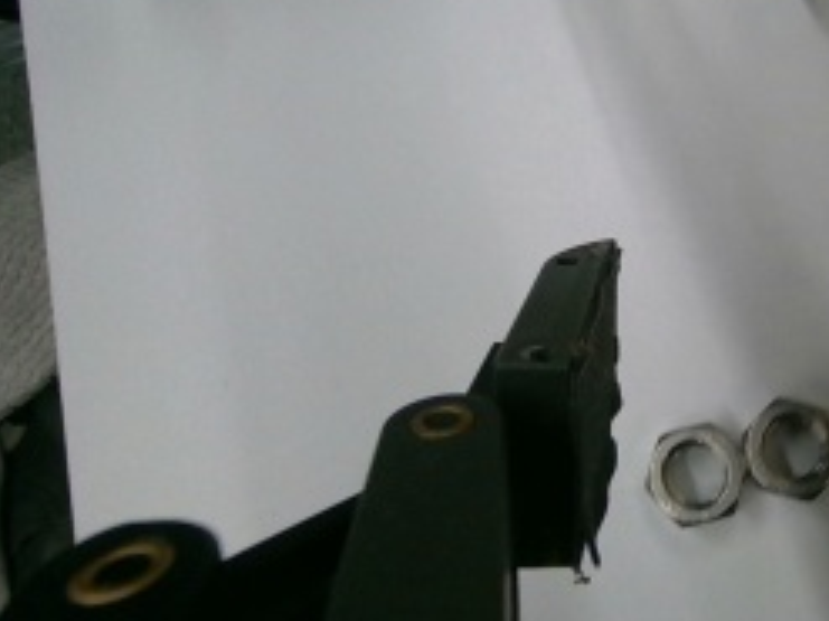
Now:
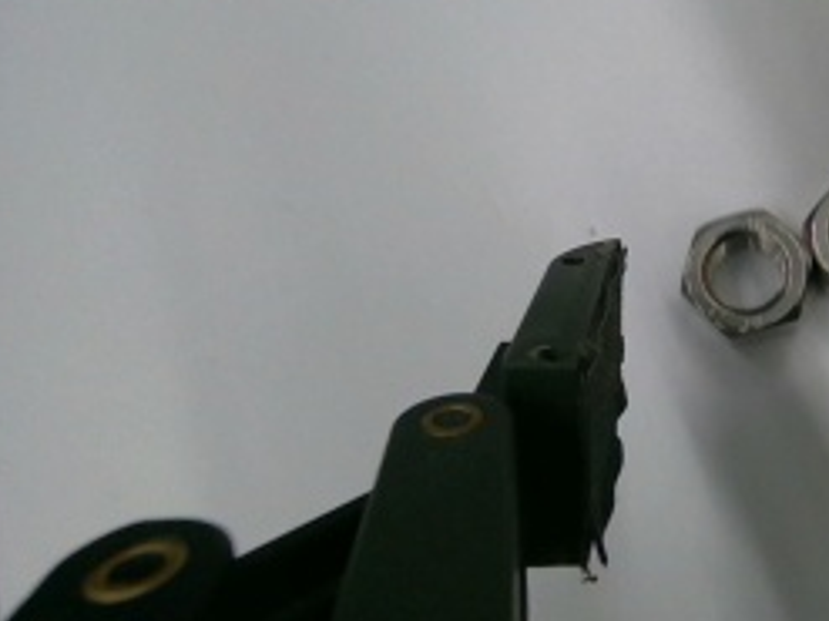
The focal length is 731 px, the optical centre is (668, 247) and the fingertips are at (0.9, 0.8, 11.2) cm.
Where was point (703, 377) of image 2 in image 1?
[662, 555]
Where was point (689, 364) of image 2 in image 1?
[654, 548]
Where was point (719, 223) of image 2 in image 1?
[677, 432]
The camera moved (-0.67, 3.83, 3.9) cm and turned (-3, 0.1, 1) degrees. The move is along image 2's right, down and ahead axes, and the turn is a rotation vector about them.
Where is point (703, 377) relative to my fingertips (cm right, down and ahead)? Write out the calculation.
In image 1: (662, 555)
Lens distortion: small
With the camera's turn undone = (662, 555) rotated by (3, -0.1, -1) degrees = (666, 511)
Parallax in y = 511 - 377 = 134 px
Pixels from centre = 511 - 247 = 264 px
Depth = (focal length * move down - pixels from centre * move ahead) / parallax = (731 * 3.83 - 264 * 3.9) / 134 = (2799.73 - 1029.6) / 134 = 1770.13 / 134 = 13.2 cm
Right of the camera = (x - centre x) * depth / focal length = (703 - 668) * 13.2 / 731 = 0.6 cm
Down from the camera = (y - centre y) * depth / focal length = (377 - 247) * 13.2 / 731 = 2.3 cm
From the fingertips = (right, down, depth) - fingertips = (0.6, 2.3, 13.2) - (0.9, 0.8, 11.2) = (-0.3, 1.5, 2.0) cm
Would closing now pinch that exact spot? no
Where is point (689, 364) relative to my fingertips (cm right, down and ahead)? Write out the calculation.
In image 1: (654, 548)
Lens distortion: small
With the camera's turn undone = (654, 548) rotated by (3, -0.1, -1) degrees = (658, 504)
Parallax in y = 504 - 364 = 140 px
Pixels from centre = 504 - 247 = 257 px
Depth = (focal length * move down - pixels from centre * move ahead) / parallax = (731 * 3.83 - 257 * 3.9) / 140 = (2799.73 - 1002.3) / 140 = 1797.43 / 140 = 12.8 cm
Right of the camera = (x - centre x) * depth / focal length = (689 - 668) * 12.8 / 731 = 0.4 cm
Down from the camera = (y - centre y) * depth / focal length = (364 - 247) * 12.8 / 731 = 2.0 cm
From the fingertips = (right, down, depth) - fingertips = (0.4, 2.0, 12.8) - (0.9, 0.8, 11.2) = (-0.5, 1.2, 1.6) cm
Would closing now pinch that exact spot? maybe
